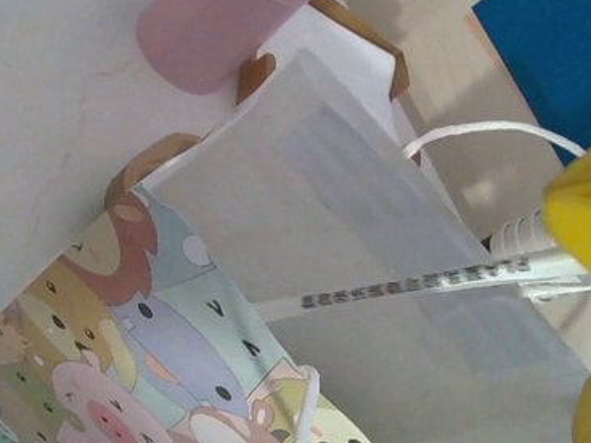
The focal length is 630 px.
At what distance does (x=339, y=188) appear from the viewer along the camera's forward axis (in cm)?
28.7

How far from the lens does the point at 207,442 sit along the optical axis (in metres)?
0.22

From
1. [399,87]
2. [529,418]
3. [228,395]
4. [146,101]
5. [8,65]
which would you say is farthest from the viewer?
[399,87]

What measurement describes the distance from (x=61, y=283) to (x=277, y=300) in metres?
0.15

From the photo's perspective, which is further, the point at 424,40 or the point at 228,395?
the point at 424,40

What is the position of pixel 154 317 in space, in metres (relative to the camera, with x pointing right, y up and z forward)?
(-0.044, -0.030, 0.197)

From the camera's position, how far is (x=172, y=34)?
0.55m

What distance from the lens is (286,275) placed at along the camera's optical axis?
0.33 m

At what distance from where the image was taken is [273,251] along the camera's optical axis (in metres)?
0.33

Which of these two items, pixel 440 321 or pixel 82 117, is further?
pixel 82 117

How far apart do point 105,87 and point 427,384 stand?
14.20 inches

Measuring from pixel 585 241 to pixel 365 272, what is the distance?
0.13 m

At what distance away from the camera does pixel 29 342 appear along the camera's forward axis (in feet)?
0.82

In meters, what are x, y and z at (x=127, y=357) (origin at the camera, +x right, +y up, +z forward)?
(-0.058, -0.047, 0.218)

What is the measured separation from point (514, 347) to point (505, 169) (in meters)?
0.59

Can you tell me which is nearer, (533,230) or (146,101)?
(146,101)

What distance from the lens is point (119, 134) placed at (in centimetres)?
51.8

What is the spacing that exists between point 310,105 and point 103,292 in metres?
0.12

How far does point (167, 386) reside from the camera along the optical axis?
21.7 centimetres

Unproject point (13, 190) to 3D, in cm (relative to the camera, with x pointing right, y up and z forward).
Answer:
(-20.0, 2.2, 43.4)

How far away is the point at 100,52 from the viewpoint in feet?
1.77

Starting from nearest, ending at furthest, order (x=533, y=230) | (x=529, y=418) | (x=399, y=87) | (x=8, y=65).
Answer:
1. (x=529, y=418)
2. (x=8, y=65)
3. (x=533, y=230)
4. (x=399, y=87)
